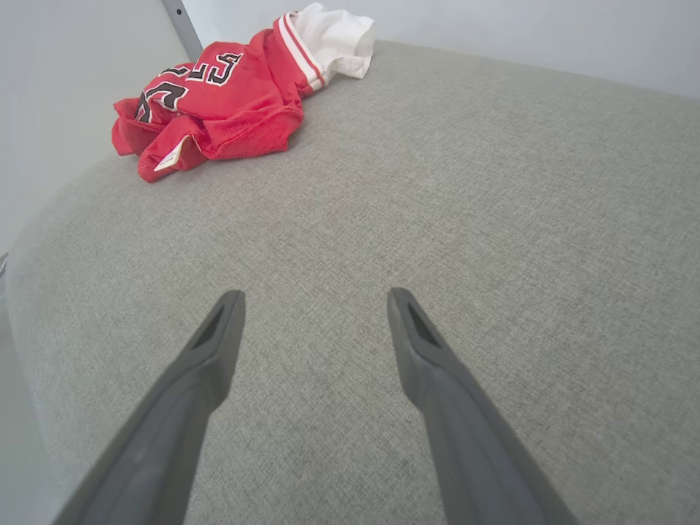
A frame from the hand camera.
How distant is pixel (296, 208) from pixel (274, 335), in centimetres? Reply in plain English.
I'd say 9.2 centimetres.
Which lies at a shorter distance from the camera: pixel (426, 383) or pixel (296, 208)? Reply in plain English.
Pretty sure it's pixel (426, 383).
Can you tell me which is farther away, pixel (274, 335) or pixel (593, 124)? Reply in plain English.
Pixel (593, 124) lies farther out.
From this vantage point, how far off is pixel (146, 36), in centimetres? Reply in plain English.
Approximately 83.1 centimetres.
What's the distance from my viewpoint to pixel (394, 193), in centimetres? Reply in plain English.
Depth: 22.4 centimetres.
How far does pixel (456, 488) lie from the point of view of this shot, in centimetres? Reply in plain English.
Around 6.2 centimetres.
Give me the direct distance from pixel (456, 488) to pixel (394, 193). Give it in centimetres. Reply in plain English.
I'd say 18.3 centimetres.
